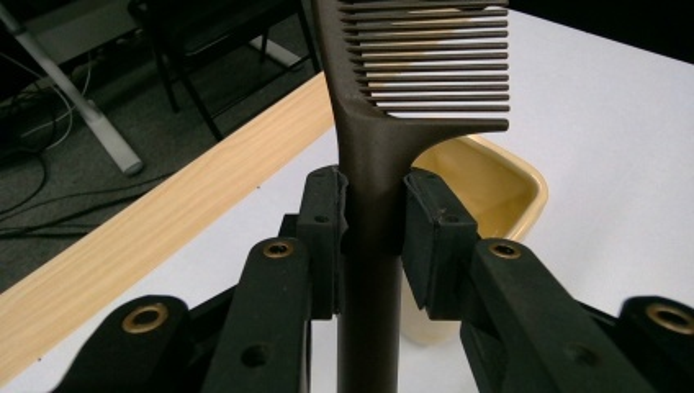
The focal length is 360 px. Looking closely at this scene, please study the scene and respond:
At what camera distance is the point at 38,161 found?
4.390 ft

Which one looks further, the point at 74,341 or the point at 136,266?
the point at 136,266

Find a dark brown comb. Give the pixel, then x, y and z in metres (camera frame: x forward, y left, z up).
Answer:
(372, 164), at (0.099, -0.007, 0.009)

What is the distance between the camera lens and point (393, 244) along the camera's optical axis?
0.10 meters

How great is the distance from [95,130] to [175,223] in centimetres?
132.7

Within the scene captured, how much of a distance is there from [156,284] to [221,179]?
123 millimetres

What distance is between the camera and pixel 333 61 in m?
0.10

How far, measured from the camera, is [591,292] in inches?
9.57

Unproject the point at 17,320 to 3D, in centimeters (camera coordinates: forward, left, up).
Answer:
(29.2, 27.2, -10.2)

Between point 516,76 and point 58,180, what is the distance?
1.52m

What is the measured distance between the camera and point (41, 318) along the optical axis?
0.952 ft

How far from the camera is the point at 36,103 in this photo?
1.52m

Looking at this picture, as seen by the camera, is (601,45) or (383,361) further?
(601,45)

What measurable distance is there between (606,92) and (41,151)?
176.7 centimetres

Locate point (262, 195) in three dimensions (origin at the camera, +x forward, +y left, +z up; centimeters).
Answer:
(31.7, 7.5, 0.1)

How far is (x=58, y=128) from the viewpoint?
1.43 meters

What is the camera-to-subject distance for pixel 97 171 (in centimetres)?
128.6

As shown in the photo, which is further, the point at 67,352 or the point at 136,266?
the point at 136,266
